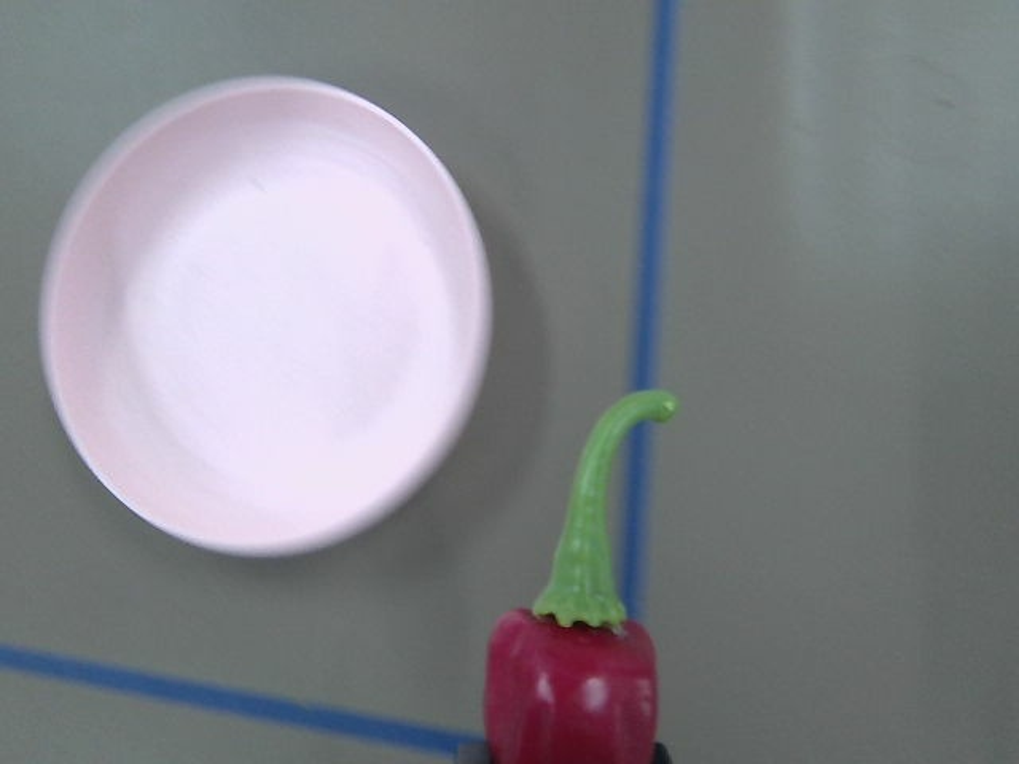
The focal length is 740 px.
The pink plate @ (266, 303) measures 0.199 m across.
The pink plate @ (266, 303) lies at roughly 0.341 m from the camera.
